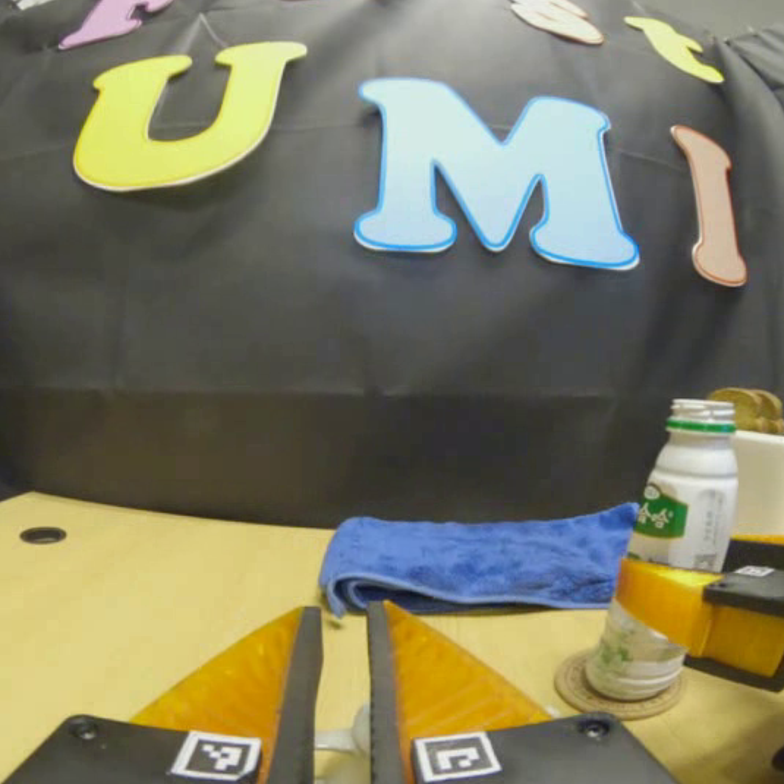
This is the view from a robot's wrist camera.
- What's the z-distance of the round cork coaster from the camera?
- 22.2 centimetres.
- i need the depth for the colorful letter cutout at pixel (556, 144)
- 51.2 centimetres.
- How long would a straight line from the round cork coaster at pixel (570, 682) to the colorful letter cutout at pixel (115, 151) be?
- 84.8 centimetres.
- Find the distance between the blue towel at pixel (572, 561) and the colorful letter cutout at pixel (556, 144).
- 60.7 centimetres.
